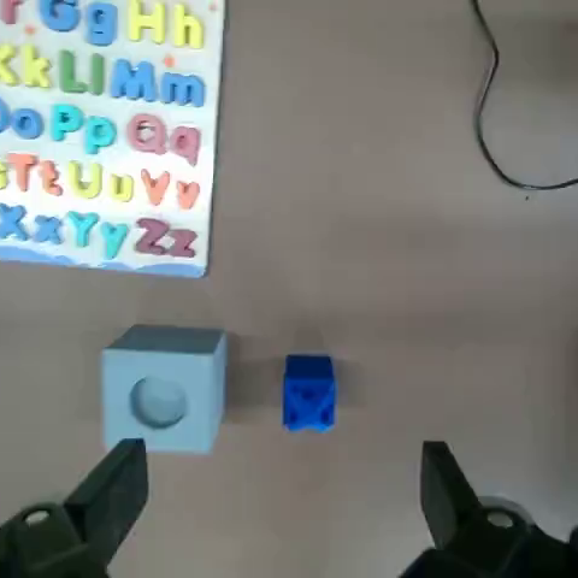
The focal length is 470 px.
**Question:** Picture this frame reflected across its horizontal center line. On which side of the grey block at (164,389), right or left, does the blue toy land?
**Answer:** right

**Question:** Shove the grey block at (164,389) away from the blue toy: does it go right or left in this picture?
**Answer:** left

